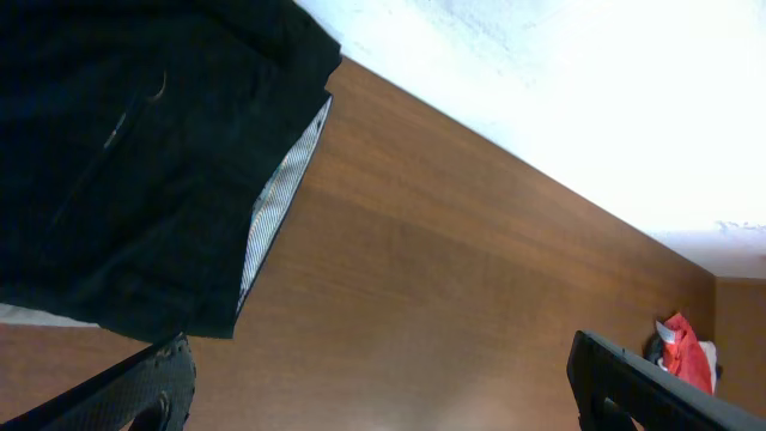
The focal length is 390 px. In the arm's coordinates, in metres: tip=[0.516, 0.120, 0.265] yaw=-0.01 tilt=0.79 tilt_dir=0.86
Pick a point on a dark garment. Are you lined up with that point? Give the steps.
Dark garment: at (163, 95)
Spot straight below the gripper: (209, 288)
Error right in the picture ~ -0.041 m
Error up in the picture ~ 0.146 m
Picture right, in the arm's axes = (cos(yaw), sin(yaw)) = (cos(-0.01), sin(-0.01)) = (1.000, -0.010)
Picture up, in the arm's axes = (-sin(yaw), cos(yaw)) = (0.010, 1.000)
Move = error right * picture right + error up * picture up = -0.041 * (1.000, -0.010) + 0.146 * (0.010, 1.000) = (-0.040, 0.146) m
Target = tip + move = (0.516, 0.120) + (-0.040, 0.146) = (0.476, 0.266) m
Distance to move = sqrt((-0.040)**2 + 0.146**2) = 0.151 m
Lined up (within 0.02 m)? 0.151 >= 0.02, so no
